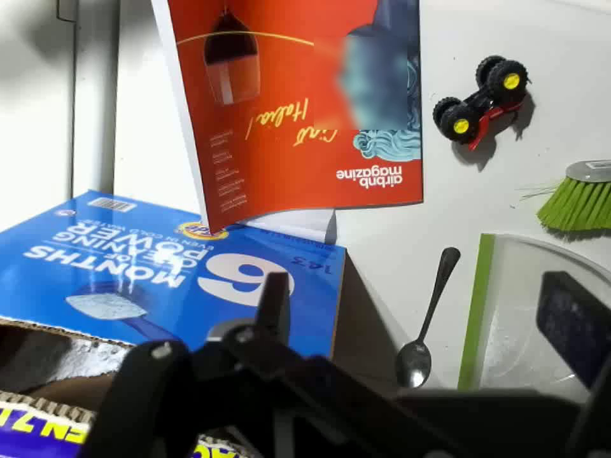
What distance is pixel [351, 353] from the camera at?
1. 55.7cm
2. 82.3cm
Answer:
1. 55.7cm
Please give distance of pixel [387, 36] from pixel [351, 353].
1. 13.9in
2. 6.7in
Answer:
1. 13.9in
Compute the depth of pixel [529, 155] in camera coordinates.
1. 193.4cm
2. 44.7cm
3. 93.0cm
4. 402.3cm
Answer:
2. 44.7cm
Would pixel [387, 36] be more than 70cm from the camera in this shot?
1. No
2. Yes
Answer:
1. No
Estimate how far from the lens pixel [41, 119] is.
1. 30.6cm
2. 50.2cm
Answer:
2. 50.2cm
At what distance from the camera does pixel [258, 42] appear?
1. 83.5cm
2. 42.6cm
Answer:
2. 42.6cm
